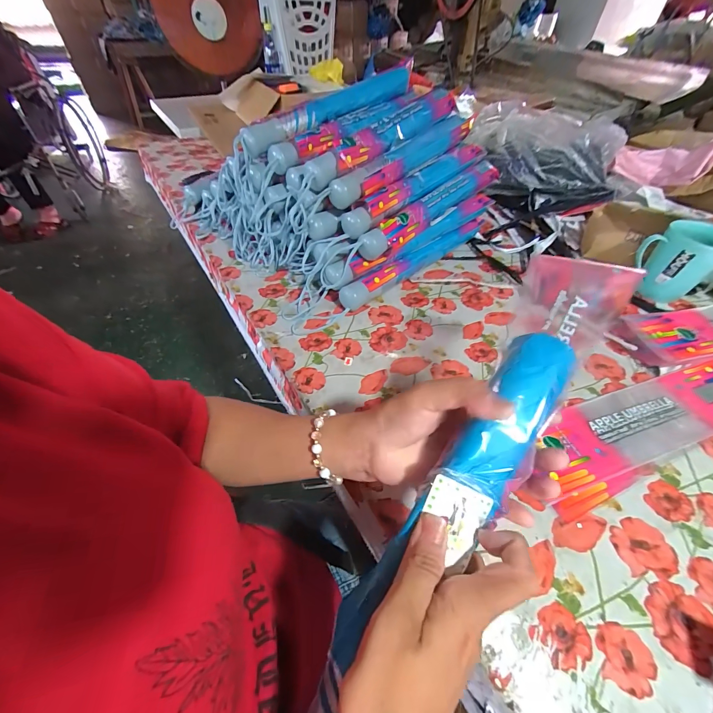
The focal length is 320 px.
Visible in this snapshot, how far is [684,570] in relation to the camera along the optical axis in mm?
266

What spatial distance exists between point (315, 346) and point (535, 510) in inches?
11.84

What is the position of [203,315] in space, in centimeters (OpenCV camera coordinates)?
(-68.5, -18.5, 142.6)

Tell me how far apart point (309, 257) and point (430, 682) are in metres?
0.480

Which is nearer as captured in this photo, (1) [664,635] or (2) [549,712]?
(2) [549,712]

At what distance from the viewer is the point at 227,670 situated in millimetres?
156

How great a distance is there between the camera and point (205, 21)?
126.2 cm

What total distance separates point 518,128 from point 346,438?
85.0 cm

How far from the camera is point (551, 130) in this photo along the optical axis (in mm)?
681

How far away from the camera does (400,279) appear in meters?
0.506

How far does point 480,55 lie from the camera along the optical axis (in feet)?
4.713

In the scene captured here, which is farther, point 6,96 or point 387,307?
point 6,96

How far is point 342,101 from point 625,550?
65.5 cm

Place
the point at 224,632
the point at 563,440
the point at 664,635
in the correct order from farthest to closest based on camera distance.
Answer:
the point at 563,440 → the point at 664,635 → the point at 224,632

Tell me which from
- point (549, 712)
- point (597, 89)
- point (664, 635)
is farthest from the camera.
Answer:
point (597, 89)

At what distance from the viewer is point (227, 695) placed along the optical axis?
0.495ft

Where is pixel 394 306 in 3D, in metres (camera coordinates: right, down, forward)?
(0.058, -0.076, 0.485)

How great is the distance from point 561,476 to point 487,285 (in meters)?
0.312

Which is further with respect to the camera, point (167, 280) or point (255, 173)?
point (167, 280)

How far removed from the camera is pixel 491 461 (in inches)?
7.97

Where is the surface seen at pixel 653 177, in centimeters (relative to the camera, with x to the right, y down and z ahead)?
(65.9, -39.6, 70.8)

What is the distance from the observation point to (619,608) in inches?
9.80

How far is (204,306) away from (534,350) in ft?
4.880
